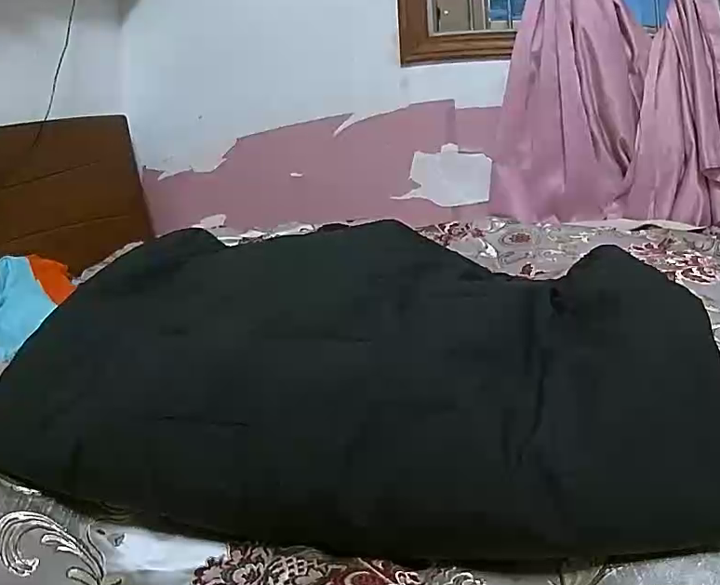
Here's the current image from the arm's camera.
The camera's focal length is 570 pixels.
**What is the depth value of the surface at (x=82, y=271)?
a: 1.44 m
b: 2.99 m**
a

**What is the depth value of the surface at (x=83, y=82)?
a: 0.84 m
b: 1.55 m
c: 0.46 m
d: 2.84 m**
b

**What is the depth value of the surface at (x=257, y=399)?
a: 0.31 m
b: 0.64 m**
a

**What is the depth value of the surface at (x=654, y=150)?
a: 0.61 m
b: 1.25 m**
b

**What is the depth value of the surface at (x=206, y=93)?
a: 1.67 m
b: 3.37 m**
a

**What is the depth value of the surface at (x=590, y=263)?
a: 0.31 m
b: 0.44 m**
b

**What's the 3D distance the surface at (x=654, y=150) to the surface at (x=82, y=271)?
a: 1.48 m
b: 0.73 m**
a

